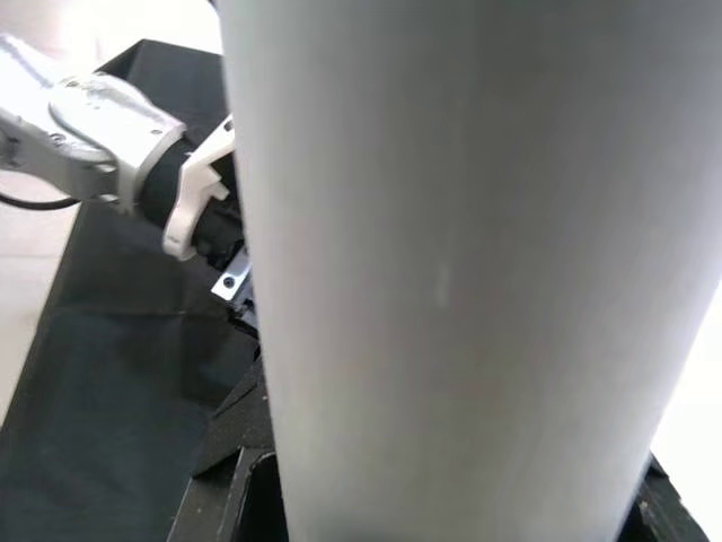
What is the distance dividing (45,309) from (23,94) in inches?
5.65

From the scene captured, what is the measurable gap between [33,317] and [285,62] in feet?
1.051

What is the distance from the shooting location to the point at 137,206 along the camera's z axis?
22.6 centimetres

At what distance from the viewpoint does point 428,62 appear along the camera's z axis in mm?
36

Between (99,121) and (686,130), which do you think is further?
(99,121)

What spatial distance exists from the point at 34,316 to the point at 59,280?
2.8 centimetres

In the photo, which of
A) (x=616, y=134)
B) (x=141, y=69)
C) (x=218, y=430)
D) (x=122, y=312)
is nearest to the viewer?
(x=616, y=134)

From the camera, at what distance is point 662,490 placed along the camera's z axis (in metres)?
0.063

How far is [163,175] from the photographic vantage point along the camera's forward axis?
0.215 metres

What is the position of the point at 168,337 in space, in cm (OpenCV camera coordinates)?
(-13.0, 4.8, 30.6)

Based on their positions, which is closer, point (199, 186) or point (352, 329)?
point (352, 329)

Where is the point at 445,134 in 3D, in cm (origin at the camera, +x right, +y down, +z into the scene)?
(0.7, -1.1, 3.8)

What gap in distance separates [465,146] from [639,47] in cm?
1.5

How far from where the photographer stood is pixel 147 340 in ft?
0.991

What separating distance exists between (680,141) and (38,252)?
14.51 inches

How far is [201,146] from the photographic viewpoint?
0.208 m

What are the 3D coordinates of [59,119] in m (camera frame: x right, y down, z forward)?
(-0.139, -0.068, 0.207)

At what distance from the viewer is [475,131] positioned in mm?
38

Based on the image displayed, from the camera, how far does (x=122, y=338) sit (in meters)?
0.299

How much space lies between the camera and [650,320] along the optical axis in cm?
4.6

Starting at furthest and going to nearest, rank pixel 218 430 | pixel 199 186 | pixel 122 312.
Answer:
pixel 122 312 > pixel 199 186 > pixel 218 430

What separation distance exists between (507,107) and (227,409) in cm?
6.5

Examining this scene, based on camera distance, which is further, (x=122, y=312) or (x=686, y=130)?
(x=122, y=312)
